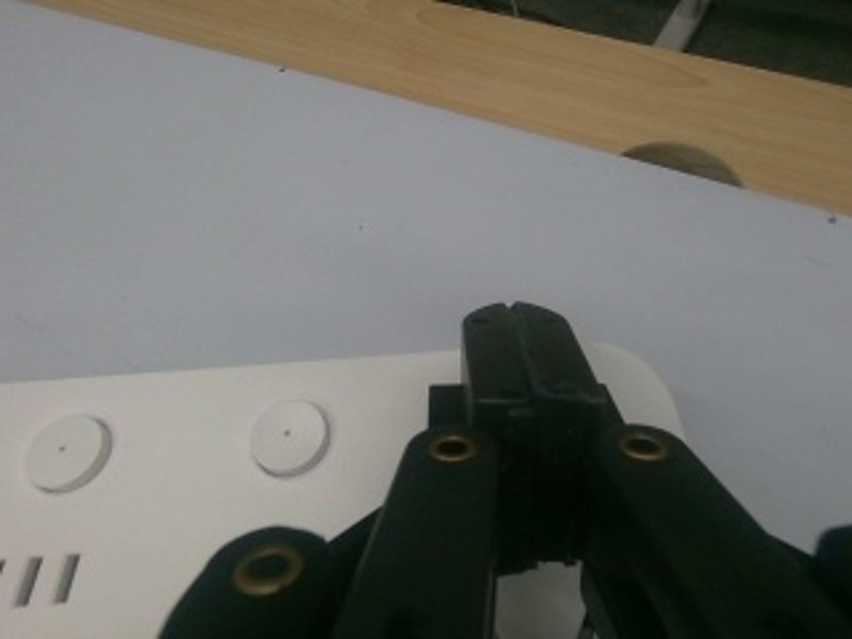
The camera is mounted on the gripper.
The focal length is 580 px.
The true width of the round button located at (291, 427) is 1.5 cm.
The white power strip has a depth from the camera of 10.6 cm.
